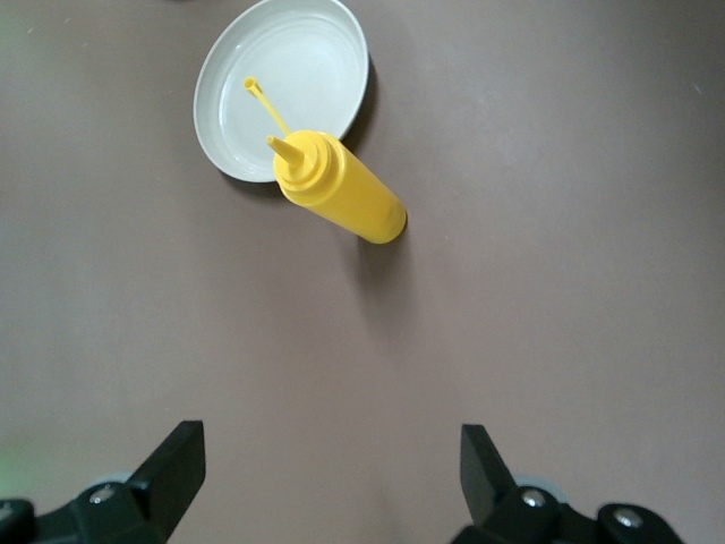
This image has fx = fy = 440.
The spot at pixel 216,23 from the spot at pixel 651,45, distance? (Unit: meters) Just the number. 0.444
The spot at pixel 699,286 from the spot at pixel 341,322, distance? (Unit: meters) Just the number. 0.275
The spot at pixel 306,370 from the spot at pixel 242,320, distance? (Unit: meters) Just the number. 0.086
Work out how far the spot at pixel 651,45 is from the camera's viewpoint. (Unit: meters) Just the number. 0.336
